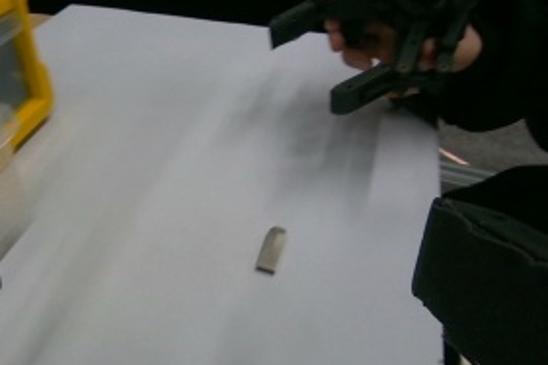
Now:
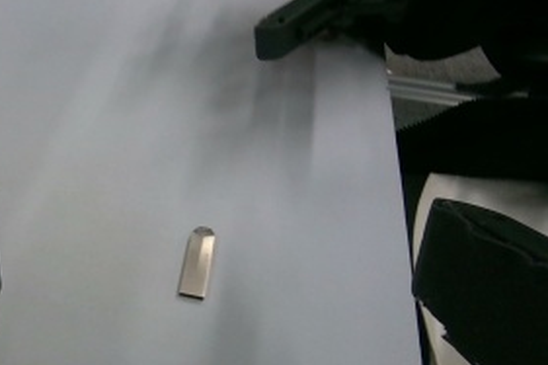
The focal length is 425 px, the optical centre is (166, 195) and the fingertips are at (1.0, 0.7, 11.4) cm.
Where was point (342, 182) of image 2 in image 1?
[392, 212]
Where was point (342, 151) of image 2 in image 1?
[395, 190]
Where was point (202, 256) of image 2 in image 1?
[276, 246]
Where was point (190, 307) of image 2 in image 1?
[263, 277]
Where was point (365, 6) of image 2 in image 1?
[412, 82]
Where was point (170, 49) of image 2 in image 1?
[262, 109]
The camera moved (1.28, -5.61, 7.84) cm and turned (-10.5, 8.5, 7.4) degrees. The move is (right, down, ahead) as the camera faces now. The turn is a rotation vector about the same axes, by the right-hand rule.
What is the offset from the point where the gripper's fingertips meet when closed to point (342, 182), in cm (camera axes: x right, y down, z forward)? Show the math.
Match in image 1: (392, 212)
Lens distortion: small
With the camera's turn undone = (392, 212) rotated by (10.5, -8.5, -7.4) degrees = (315, 111)
Shift in y = 111 - 182 = -71 px
Pixels from centre = 111 - 195 = -84 px
Depth = (focal length * move down - pixels from centre * move ahead) / shift = (425 * (-5.61) - (-84) * 7.84) / (-71) = (-2384.25 - (-658.56)) / (-71) = -1725.69 / (-71) = 24.3 cm
Right of the camera = (x - centre x) * depth / focal length = (342 - 166) * 24.3 / 425 = 10.1 cm
Down from the camera = (y - centre y) * depth / focal length = (182 - 195) * 24.3 / 425 = -0.7 cm
From the fingertips = (right, down, depth) - fingertips = (10.1, -0.7, 24.3) - (1.0, 0.7, 11.4) = (9.1, -1.4, 12.9) cm
If I closed now, would that point be between the fingertips? no
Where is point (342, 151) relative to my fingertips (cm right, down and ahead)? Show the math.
Match in image 1: (395, 190)
Lens distortion: small
With the camera's turn undone = (395, 190) rotated by (10.5, -8.5, -7.4) degrees = (316, 89)
Shift in y = 89 - 151 = -62 px
Pixels from centre = 89 - 195 = -106 px
Depth = (focal length * move down - pixels from centre * move ahead) / shift = (425 * (-5.61) - (-106) * 7.84) / (-62) = (-2384.25 - (-831.04)) / (-62) = -1553.21 / (-62) = 25.1 cm
Right of the camera = (x - centre x) * depth / focal length = (342 - 166) * 25.1 / 425 = 10.4 cm
Down from the camera = (y - centre y) * depth / focal length = (151 - 195) * 25.1 / 425 = -2.6 cm
From the fingertips = (right, down, depth) - fingertips = (10.4, -2.6, 25.1) - (1.0, 0.7, 11.4) = (9.4, -3.3, 13.7) cm
If I closed now, would that point be between the fingertips? no
